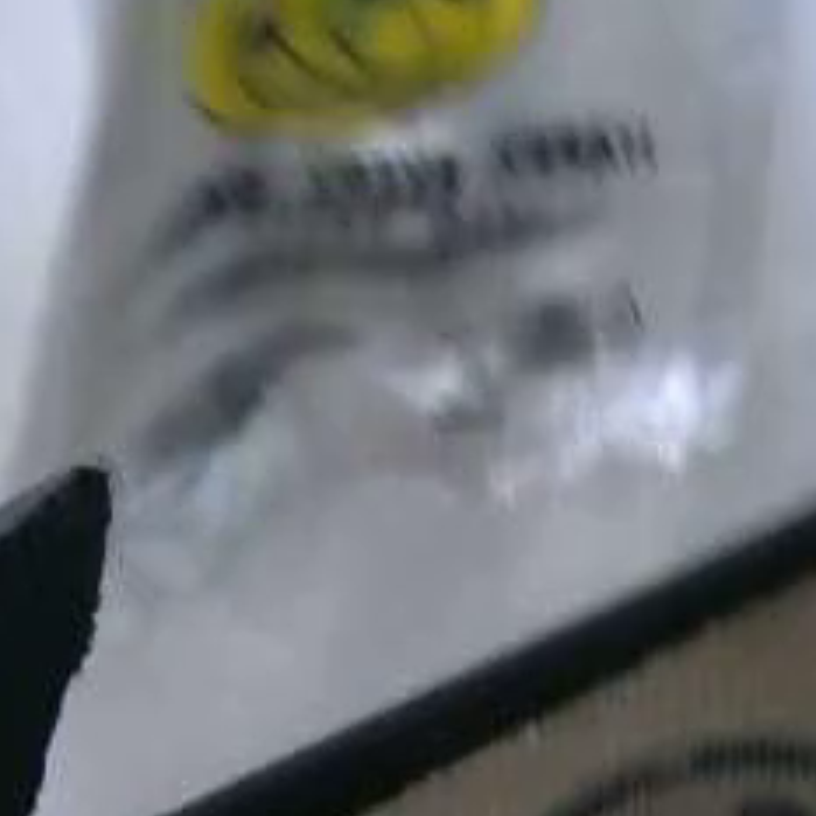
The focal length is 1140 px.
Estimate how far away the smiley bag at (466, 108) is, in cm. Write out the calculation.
True size ≈ 27.7 cm
Edge pixels: (98, 92), (773, 122)
Apparent size = √((773 - 98)² + (122 - 92)²) = 676 px
Depth = focal length · true size / apparent size = 1140 · 27.7 / 676 = 46.7 cm
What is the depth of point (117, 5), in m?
0.403
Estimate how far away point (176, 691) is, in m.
0.555
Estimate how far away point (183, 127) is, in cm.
42.5
